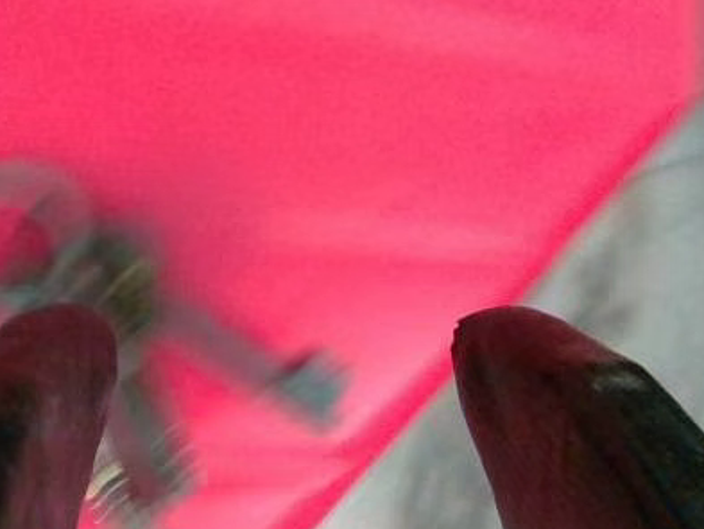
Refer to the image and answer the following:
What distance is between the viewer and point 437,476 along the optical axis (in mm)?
639

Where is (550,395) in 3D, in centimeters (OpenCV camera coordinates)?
(2.0, 1.4, 7.7)

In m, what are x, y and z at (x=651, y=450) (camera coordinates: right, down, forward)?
(0.026, 0.016, 0.067)

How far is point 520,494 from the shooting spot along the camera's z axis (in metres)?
0.08

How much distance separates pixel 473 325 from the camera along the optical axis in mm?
101

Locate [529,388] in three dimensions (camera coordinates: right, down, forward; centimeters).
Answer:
(1.9, 1.4, 8.2)

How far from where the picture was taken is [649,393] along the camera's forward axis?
0.240 ft

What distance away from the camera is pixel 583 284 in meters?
0.82

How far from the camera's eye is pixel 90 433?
83 millimetres

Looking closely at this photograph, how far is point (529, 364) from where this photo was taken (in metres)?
0.08

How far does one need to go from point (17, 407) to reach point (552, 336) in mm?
60

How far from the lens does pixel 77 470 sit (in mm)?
76

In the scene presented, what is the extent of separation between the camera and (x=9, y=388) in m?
0.07
